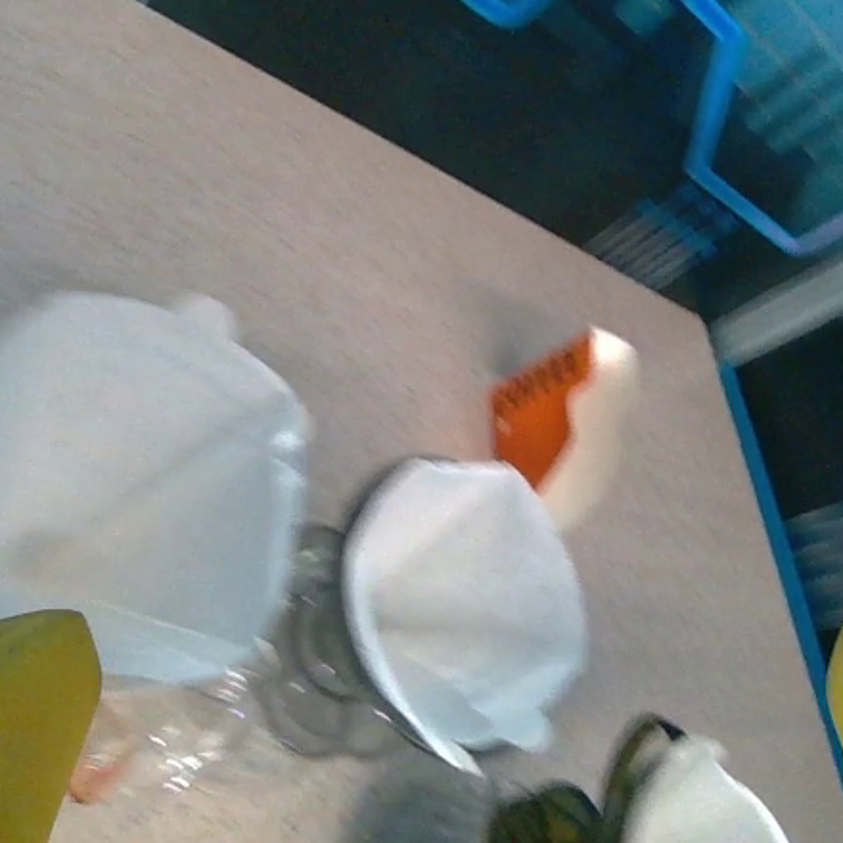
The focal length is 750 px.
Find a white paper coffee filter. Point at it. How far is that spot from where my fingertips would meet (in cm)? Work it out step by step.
Where the fingertips would meet: pixel (460, 656), depth ≈ 9.3 cm
White paper coffee filter: pixel (460, 583), depth ≈ 29.6 cm
Ahead = object depth − fingertip depth = 29.6 − 9.3 = 20.3 cm
Right of the fingertips ≈ 0.3 cm
Down from the fingertips ≈ 4.6 cm
Total distance = √(ahead² + right² + down²) = √(20.3² + 0.3² + 4.6²) = 20.8 cm
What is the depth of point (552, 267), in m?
0.77
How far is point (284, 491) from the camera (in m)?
0.23
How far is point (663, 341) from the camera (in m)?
0.86
